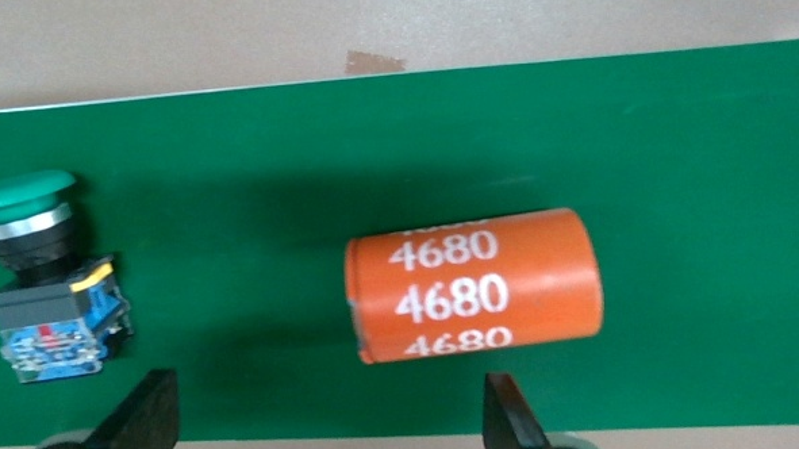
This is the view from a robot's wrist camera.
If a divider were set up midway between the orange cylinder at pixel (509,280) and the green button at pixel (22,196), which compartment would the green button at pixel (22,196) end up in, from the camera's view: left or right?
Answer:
Left.
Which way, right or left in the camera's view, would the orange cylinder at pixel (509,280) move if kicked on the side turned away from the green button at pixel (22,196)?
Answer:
Left.
